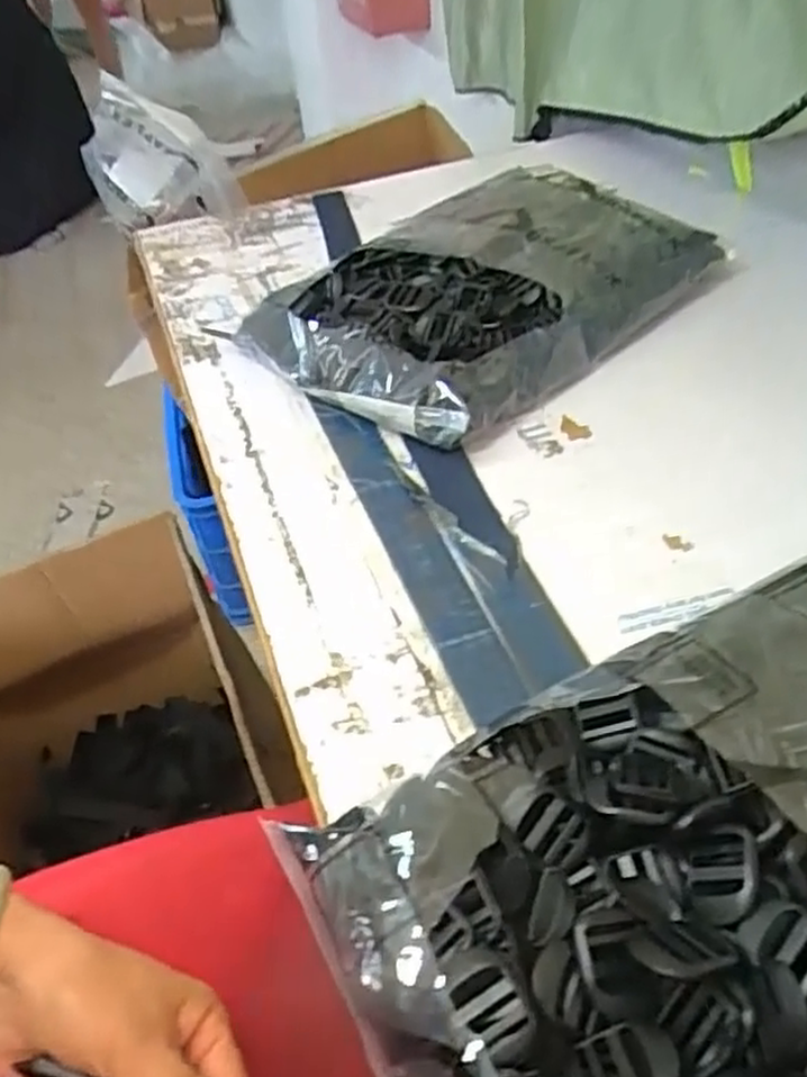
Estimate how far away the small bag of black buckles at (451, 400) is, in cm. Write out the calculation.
Edge pixels: (236, 341), (723, 251)
Real span ~ 43.3 cm
Span in pixels = sqrt((723 - 236)**2 + (341 - 251)**2) = 495 px
Focal length ~ 800 px
Distance from the camera = focal length * real span / span in pixels = 800 * 43.3 / 495 = 70.0 cm
